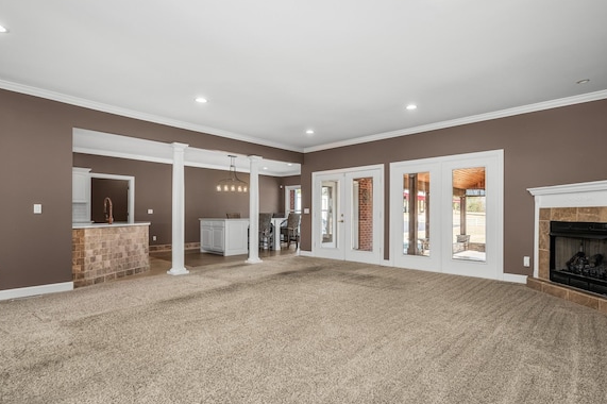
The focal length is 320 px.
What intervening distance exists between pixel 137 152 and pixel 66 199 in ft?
14.4

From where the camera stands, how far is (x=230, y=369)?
86.4 inches

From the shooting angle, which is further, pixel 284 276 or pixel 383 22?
pixel 284 276

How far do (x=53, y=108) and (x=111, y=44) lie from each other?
2101mm

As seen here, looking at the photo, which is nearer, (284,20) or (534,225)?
(284,20)

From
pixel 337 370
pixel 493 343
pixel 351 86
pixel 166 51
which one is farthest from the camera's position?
pixel 351 86

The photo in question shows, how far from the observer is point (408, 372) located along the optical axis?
6.89 feet

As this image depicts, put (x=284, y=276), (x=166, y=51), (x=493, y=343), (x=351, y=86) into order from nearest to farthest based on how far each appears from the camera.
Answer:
(x=493, y=343)
(x=166, y=51)
(x=351, y=86)
(x=284, y=276)

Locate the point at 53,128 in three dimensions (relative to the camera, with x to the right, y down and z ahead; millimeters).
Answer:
(-3454, -1017, 4635)

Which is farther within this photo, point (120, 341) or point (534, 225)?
point (534, 225)

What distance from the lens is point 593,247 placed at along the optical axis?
3.86 metres

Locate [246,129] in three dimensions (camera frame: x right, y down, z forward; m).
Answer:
(-1.12, -1.43, 6.47)

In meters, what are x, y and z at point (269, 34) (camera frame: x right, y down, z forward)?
(-0.31, -1.54, 3.03)

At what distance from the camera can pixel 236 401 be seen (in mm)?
1809

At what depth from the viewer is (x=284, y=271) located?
6.00m

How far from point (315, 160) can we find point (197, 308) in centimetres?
520

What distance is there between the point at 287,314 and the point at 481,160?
13.7ft

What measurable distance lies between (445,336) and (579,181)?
344 centimetres

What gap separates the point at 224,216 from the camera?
11.5 meters

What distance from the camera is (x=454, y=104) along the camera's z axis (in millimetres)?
4830

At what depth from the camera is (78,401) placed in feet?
6.09

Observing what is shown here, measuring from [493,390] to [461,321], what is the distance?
131cm

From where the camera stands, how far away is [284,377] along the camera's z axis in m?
2.06
